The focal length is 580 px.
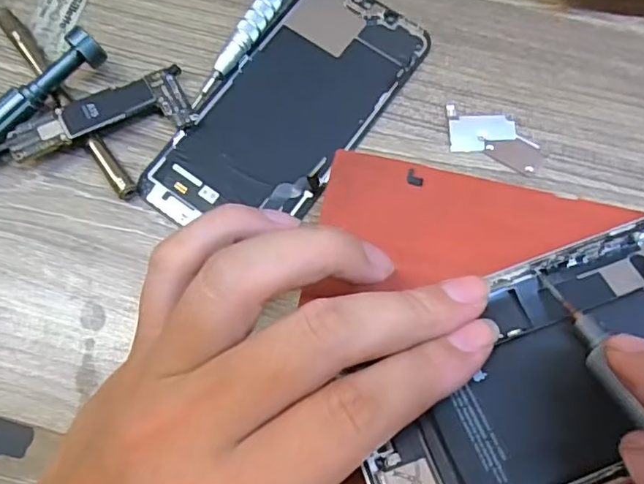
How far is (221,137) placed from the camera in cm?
26.1

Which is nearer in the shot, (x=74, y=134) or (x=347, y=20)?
(x=74, y=134)

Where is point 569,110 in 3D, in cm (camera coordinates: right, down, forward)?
(11.4, -6.0, 26.5)

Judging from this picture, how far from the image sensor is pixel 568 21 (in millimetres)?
279

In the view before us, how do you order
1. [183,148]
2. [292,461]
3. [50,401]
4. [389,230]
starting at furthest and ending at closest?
[183,148] → [50,401] → [389,230] → [292,461]

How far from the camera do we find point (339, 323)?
0.158m

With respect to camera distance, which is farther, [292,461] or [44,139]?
[44,139]

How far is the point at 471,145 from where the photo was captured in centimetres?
26.0

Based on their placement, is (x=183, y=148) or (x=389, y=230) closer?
(x=389, y=230)

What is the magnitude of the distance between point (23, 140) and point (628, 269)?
0.242 meters

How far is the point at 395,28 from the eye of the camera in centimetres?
27.5

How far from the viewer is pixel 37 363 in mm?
232

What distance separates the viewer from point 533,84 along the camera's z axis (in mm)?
270

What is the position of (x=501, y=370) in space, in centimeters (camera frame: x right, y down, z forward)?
(5.6, 4.0, 17.9)

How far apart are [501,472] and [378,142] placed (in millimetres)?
149

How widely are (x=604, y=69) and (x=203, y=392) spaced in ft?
0.780

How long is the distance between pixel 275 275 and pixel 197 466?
0.052 m

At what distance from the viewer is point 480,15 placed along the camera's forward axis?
0.280m

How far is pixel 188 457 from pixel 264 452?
0.064 ft

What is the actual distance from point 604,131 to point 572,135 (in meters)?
0.015

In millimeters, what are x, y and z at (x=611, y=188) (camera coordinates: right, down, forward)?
(128, -24, 254)

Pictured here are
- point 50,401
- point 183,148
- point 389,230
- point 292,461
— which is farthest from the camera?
point 183,148

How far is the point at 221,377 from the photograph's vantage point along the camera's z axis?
0.513ft
